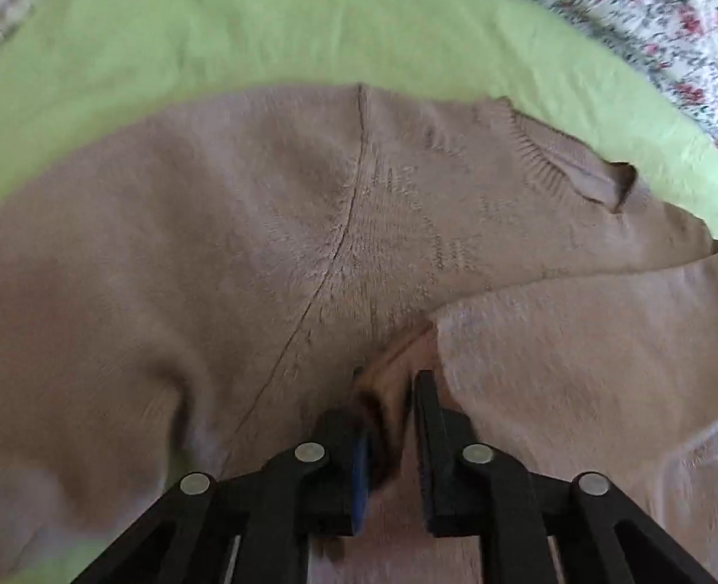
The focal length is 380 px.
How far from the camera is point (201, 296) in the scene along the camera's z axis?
0.420 ft

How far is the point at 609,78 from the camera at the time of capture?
27.2 centimetres

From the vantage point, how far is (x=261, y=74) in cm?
19.5

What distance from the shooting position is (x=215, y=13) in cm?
18.8

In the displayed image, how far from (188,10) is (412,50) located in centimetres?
16.2

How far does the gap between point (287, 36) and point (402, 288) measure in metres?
0.185

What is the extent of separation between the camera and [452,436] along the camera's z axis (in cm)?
8.8

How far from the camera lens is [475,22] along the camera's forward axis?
23.8 centimetres

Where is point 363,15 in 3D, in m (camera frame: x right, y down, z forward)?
(-0.001, -0.200, 0.221)

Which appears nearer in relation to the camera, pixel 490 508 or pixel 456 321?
pixel 490 508

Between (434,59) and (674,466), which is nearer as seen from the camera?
(674,466)

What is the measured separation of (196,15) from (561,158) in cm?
28.0

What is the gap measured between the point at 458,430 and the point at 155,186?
0.145 m

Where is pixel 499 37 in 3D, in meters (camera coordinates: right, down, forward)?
(0.110, -0.209, 0.243)

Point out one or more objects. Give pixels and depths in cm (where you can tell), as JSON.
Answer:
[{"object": "green sheet", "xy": [217, 17], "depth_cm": 18.9}, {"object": "beige sweater", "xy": [291, 238], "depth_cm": 14.9}, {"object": "floral bedspread", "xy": [678, 11]}]

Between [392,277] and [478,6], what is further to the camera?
[478,6]

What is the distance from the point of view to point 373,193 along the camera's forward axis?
171mm

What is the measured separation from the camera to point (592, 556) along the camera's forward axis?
0.153ft
